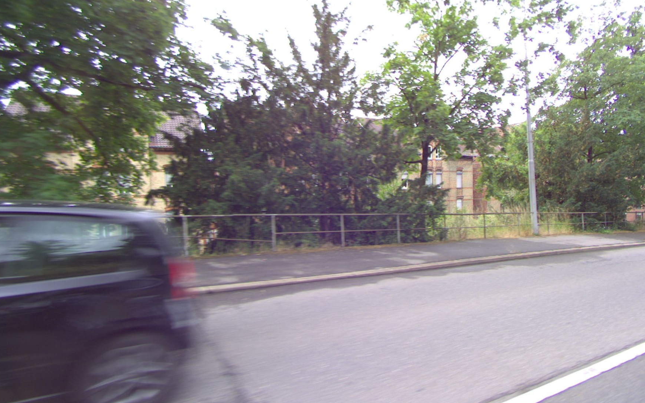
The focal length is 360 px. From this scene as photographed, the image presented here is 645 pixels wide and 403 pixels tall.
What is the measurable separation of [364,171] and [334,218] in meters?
1.63

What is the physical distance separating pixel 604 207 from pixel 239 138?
58.2 ft

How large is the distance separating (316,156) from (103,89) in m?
5.92

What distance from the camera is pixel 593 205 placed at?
16596mm

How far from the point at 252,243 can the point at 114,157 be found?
12753 mm

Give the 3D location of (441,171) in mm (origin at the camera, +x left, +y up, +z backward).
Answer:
(-13854, 3358, -41753)

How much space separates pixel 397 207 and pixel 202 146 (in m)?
6.14

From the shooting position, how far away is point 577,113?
1849 cm

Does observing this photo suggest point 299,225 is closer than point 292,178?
No

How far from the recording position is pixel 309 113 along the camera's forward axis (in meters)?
11.1

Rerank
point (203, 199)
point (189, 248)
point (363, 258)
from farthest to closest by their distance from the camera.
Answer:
point (203, 199) > point (363, 258) > point (189, 248)

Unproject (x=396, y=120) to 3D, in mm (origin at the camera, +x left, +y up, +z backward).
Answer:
(-2707, 2853, -13262)

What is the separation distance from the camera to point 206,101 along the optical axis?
943 cm

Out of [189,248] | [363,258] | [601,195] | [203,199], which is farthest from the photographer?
[601,195]

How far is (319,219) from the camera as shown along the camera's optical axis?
1212 cm

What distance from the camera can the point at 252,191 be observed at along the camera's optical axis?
379 inches

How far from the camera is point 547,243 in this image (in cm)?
1137

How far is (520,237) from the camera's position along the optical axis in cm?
1253

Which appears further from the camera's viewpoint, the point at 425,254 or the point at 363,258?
the point at 425,254

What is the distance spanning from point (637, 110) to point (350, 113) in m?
16.3

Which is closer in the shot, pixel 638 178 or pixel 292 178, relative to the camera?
pixel 292 178

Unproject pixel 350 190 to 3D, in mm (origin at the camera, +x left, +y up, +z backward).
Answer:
(-1010, 391, -12890)

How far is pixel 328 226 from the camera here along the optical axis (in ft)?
40.1
